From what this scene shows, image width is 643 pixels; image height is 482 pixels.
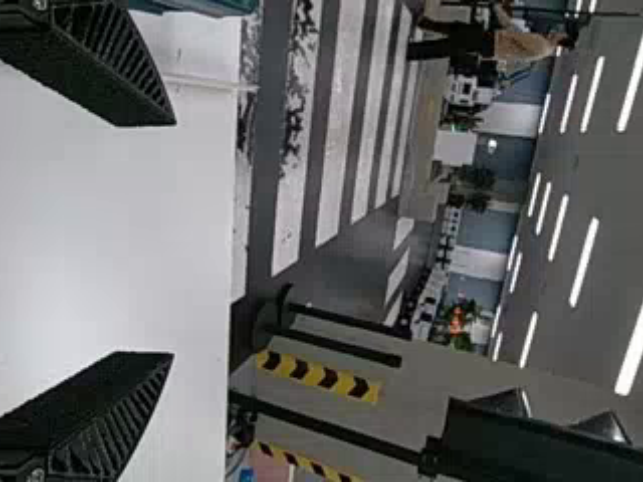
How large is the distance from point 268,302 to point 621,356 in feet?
11.313

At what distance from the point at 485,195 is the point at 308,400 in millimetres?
13022

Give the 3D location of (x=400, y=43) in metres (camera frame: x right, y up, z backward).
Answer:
(0.868, 2.166, -4.716)

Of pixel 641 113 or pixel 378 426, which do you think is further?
pixel 641 113

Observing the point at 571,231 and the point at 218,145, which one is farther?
the point at 571,231

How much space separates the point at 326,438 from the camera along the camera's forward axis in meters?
2.699

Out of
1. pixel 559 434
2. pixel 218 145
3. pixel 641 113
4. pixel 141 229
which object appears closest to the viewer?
pixel 141 229

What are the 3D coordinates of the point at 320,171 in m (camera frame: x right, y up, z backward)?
(-0.006, 0.507, -3.188)

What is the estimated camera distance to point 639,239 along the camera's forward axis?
411.8 cm

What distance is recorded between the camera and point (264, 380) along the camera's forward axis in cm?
280.5

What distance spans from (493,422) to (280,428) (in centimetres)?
157.3

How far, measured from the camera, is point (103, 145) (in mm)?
451

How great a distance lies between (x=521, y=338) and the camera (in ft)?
30.035

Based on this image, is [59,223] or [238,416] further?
[238,416]

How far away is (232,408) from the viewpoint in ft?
8.302

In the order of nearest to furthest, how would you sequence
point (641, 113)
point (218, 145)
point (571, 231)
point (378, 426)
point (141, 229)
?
point (141, 229) < point (218, 145) < point (378, 426) < point (641, 113) < point (571, 231)

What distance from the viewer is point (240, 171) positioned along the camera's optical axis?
2.153 meters

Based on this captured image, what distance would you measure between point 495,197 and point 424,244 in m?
3.924

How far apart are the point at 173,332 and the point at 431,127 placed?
23.564ft

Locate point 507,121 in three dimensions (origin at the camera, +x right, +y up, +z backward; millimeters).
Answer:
(5954, 3838, -13779)

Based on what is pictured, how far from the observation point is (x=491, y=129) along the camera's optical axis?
45.918 feet

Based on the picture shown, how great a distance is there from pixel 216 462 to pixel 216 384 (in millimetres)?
181

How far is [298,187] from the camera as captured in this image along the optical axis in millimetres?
2875
